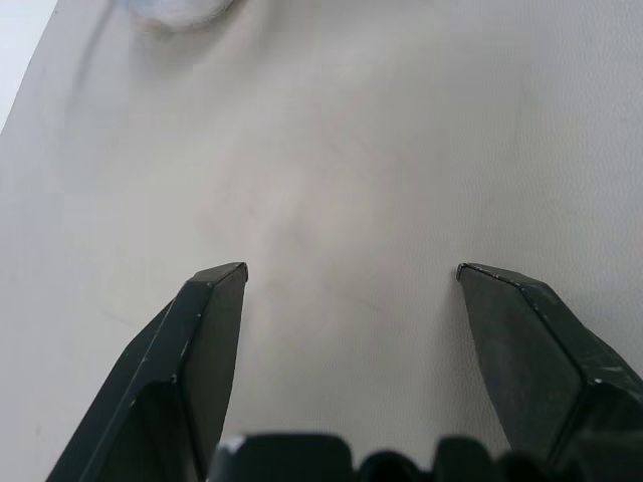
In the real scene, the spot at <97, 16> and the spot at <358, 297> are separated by 25.1cm, point to point.
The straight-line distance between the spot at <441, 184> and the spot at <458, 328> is 3.9cm.
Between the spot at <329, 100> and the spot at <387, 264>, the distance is 6.0cm.
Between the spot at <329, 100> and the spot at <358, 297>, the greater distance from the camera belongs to the spot at <329, 100>.
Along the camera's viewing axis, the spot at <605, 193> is 9.1cm out.
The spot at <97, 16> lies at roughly 24.1cm from the camera.
